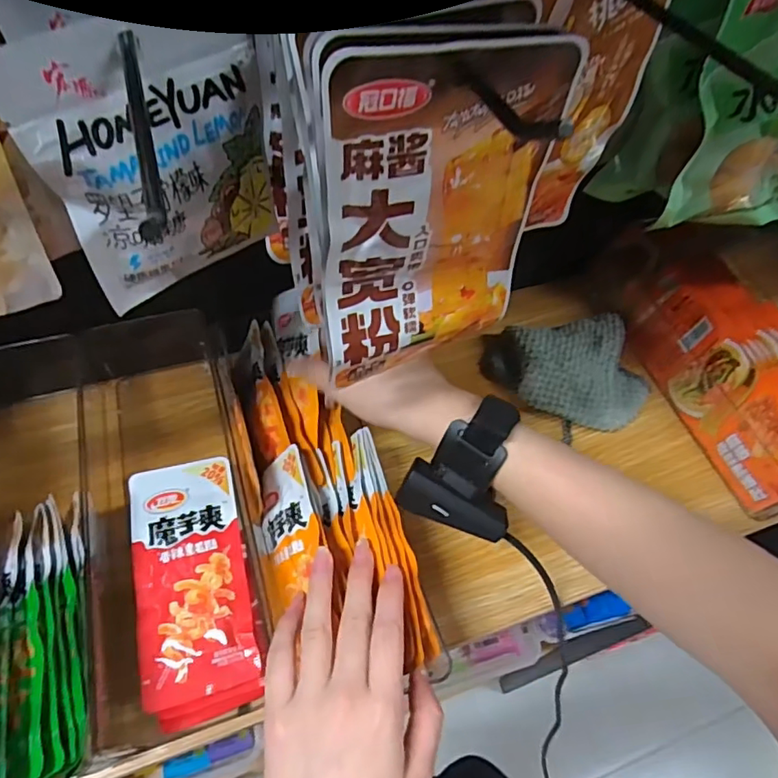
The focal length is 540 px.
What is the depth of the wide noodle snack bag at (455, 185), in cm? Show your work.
Endpoints: (346, 46), (346, 384)
Physical size ≈ 13.1 cm
Apparent size = 384 - 46 = 338 px
Distance from the camera = focal length * physical size / apparent size = 540 * 13.1 / 338 = 20.9 cm
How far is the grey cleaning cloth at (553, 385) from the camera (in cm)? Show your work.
Endpoints: (483, 377), (643, 377)
Physical size ≈ 14.3 cm
Apparent size = 643 - 483 = 160 px
Distance from the camera = focal length * physical size / apparent size = 540 * 14.3 / 160 = 48.3 cm
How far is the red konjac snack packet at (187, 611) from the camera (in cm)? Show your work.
Endpoints: (173, 466), (205, 722)
Physical size ≈ 17.1 cm
Apparent size = sqrt((205 - 173)^2 + (722 - 466)^2) = 258 px
Distance from the camera = focal length * physical size / apparent size = 540 * 17.1 / 258 = 35.8 cm
